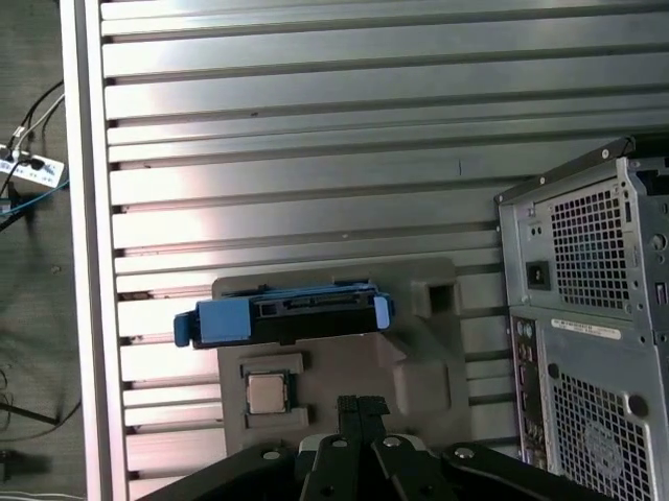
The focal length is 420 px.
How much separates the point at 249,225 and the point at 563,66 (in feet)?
1.102

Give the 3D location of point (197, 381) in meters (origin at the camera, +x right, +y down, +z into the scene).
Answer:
(-0.122, 0.114, 0.373)

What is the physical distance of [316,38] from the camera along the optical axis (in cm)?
39.0

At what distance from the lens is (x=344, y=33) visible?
39.0cm

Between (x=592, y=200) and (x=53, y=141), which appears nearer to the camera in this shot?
(x=592, y=200)

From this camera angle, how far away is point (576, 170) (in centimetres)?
25.9

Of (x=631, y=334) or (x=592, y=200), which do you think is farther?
(x=592, y=200)

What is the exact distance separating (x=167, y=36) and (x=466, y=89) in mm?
287

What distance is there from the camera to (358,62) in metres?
0.389

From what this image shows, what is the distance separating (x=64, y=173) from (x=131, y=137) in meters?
1.015

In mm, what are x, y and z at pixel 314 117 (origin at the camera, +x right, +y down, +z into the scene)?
(-17, -129, 386)

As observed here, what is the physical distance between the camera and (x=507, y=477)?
97mm

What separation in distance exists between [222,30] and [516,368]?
41.2 cm

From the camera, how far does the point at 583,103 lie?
1.288ft

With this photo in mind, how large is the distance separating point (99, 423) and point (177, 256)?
165mm

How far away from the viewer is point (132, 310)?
0.374 m

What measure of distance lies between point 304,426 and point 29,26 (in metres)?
1.506

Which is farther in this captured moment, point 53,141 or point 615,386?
point 53,141

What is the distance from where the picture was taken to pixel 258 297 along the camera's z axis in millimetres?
227

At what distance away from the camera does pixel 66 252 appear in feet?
3.947

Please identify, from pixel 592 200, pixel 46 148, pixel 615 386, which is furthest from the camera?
pixel 46 148

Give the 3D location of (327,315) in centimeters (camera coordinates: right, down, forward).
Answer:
(-0.2, 3.2, 22.2)

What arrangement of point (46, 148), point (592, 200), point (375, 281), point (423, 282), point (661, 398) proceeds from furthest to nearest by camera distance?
point (46, 148)
point (375, 281)
point (423, 282)
point (592, 200)
point (661, 398)
